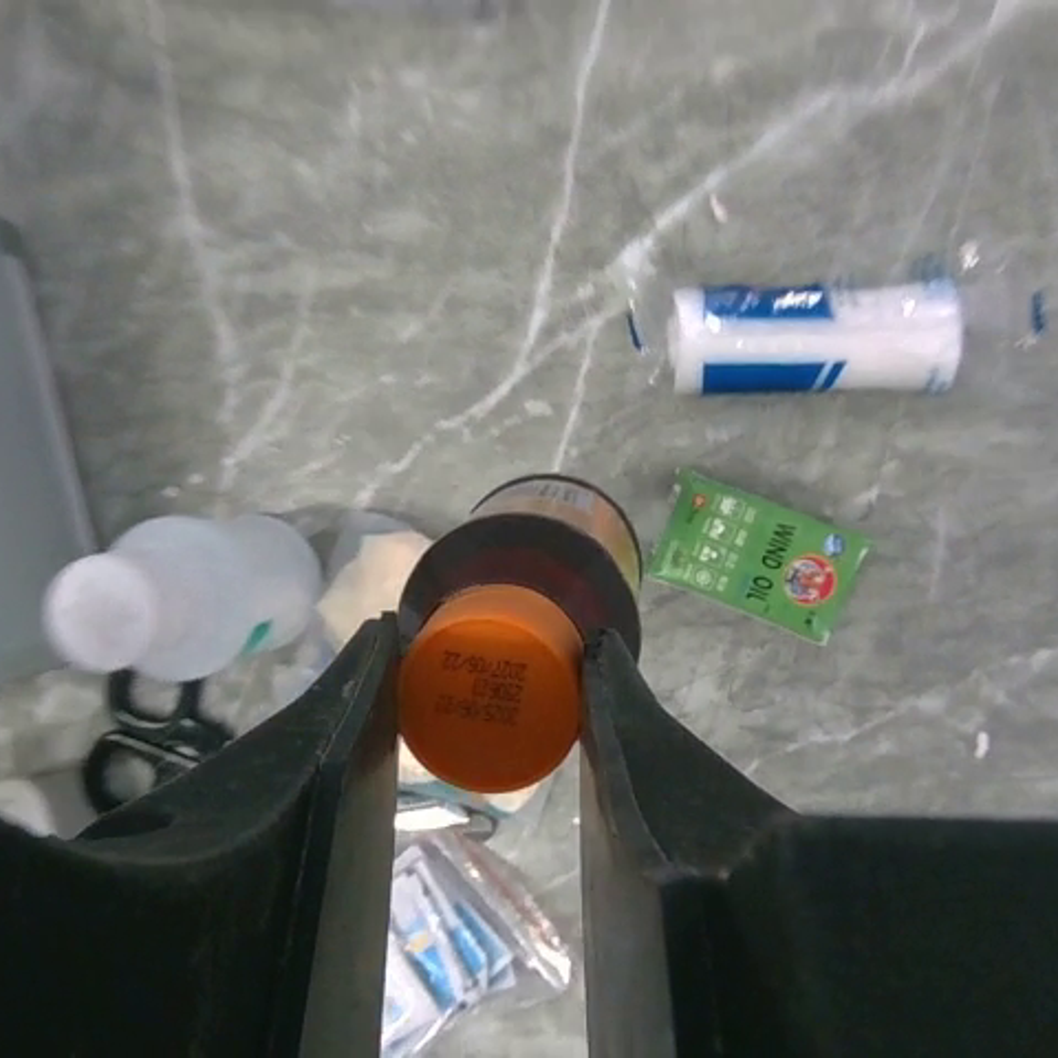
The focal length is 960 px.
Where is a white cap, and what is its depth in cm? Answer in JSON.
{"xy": [104, 594], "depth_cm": 23.1}
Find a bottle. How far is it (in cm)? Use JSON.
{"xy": [195, 596], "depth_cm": 24.5}
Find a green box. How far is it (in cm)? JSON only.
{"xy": [746, 552], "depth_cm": 28.6}
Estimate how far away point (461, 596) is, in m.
0.146
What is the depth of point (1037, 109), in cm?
28.7
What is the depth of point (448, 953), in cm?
31.1
